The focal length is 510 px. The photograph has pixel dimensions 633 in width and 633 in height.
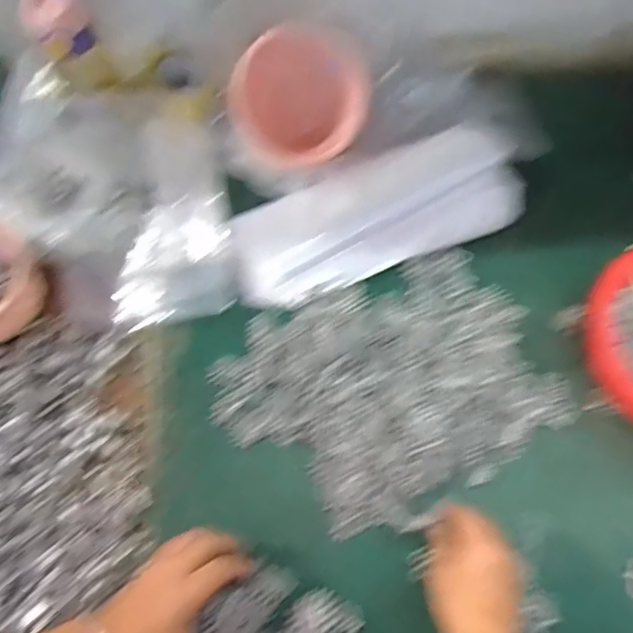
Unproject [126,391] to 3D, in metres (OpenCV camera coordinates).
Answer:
(-0.215, 0.085, 0.579)

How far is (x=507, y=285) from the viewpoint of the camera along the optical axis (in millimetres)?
610

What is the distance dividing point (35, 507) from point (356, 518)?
324mm

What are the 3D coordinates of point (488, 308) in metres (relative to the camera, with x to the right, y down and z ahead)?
(0.200, -0.009, 0.594)

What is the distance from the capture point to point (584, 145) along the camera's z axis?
2.200 feet

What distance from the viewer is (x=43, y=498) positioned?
519 millimetres

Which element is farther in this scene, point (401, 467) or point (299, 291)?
point (299, 291)

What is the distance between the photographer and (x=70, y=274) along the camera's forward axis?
0.640 metres

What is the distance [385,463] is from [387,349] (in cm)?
12.4

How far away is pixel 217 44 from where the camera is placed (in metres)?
0.662

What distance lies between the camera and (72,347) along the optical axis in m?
0.591

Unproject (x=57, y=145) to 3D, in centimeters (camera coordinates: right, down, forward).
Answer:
(-33.5, -22.1, 66.1)

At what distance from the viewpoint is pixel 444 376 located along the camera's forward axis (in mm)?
537

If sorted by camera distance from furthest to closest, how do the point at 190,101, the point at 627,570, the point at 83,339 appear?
the point at 190,101 > the point at 83,339 > the point at 627,570

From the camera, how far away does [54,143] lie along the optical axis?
0.648 m

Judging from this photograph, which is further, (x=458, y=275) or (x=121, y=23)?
(x=121, y=23)

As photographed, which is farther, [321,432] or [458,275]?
[458,275]

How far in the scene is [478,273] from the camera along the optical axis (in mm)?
621

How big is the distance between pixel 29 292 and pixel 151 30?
48.5 centimetres

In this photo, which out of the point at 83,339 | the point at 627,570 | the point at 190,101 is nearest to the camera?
the point at 627,570

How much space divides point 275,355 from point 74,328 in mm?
246

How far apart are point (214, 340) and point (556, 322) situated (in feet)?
1.295

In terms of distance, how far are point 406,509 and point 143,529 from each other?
0.866ft
